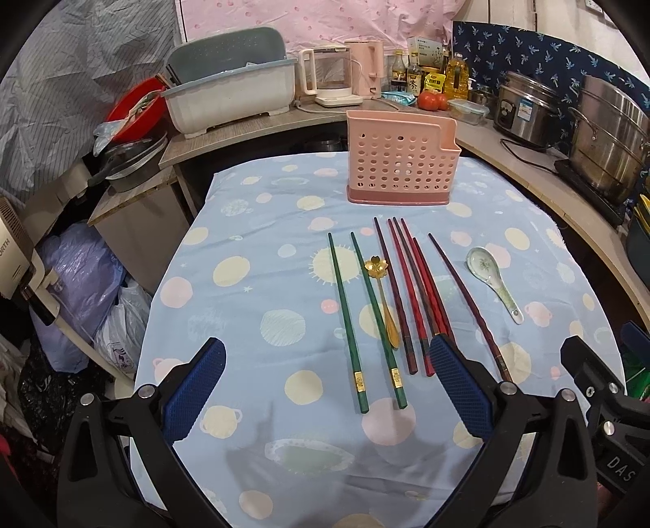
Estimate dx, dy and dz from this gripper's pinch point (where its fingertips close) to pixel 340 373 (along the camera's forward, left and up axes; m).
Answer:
(0.090, -0.014, -0.069)

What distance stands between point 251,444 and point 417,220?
0.368 m

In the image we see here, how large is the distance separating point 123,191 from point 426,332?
906 millimetres

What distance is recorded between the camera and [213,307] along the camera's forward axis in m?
0.277

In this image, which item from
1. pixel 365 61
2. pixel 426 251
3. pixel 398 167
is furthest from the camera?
pixel 365 61

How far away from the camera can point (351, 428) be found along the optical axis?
0.183m

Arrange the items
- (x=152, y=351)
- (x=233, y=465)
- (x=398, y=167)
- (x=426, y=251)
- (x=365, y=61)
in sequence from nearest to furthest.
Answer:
(x=233, y=465)
(x=152, y=351)
(x=426, y=251)
(x=398, y=167)
(x=365, y=61)

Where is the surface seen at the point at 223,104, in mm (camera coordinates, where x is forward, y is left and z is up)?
(563, 290, 451)

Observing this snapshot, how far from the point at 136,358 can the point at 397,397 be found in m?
0.979

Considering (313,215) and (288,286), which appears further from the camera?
(313,215)

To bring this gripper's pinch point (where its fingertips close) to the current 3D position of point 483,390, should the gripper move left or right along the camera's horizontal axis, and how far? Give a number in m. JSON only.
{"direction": "right", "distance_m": 0.053}

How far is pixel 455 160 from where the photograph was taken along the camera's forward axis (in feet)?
1.134

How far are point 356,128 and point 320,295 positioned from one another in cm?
23.9

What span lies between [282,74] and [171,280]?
628 millimetres

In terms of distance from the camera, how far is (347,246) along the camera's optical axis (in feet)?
1.109

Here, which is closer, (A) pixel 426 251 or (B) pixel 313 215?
(A) pixel 426 251

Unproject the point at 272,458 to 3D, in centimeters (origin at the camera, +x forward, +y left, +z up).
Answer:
(16.5, 4.6, -16.9)

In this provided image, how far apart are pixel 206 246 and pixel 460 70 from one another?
1.120 meters

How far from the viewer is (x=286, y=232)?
363 mm

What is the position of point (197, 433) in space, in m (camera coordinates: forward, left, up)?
(0.175, 0.123, -0.163)

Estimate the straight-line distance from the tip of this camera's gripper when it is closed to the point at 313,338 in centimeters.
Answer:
12.5

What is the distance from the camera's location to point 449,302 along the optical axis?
0.873ft

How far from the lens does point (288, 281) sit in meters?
0.301

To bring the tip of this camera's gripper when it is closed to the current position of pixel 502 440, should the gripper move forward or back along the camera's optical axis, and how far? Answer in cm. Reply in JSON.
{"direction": "back", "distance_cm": 8.9}

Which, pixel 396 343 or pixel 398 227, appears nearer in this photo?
pixel 396 343

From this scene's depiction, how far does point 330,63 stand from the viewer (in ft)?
2.566

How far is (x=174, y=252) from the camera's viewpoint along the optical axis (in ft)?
2.497
